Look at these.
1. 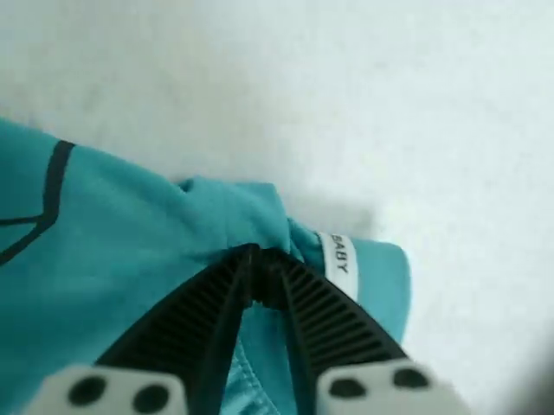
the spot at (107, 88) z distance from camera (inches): 4.7
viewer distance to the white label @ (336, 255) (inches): 4.8
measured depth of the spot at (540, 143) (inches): 5.1
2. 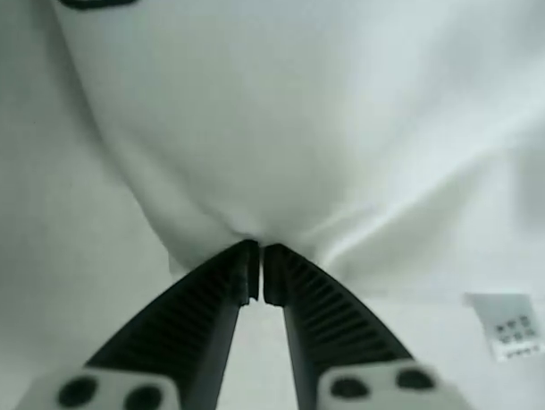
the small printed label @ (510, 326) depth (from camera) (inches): 5.7
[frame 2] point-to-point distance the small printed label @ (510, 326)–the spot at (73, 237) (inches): 6.2
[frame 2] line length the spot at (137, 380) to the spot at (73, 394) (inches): 0.4
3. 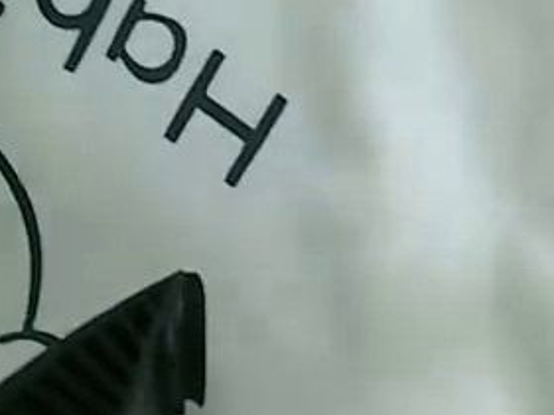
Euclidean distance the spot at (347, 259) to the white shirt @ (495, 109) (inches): 1.6
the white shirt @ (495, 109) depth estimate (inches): 6.5
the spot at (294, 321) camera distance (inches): 7.0
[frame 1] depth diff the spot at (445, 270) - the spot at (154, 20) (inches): 0.9
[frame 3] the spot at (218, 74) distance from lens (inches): 6.9
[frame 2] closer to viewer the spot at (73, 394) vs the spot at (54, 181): spot at (73, 394)
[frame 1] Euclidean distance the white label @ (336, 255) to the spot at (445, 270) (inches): 1.7
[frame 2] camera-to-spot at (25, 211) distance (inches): 5.3
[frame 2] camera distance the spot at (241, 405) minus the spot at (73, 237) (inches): 1.8
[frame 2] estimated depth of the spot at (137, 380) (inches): 3.0
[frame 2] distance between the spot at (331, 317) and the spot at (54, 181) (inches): 3.7
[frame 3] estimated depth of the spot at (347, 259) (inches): 6.8
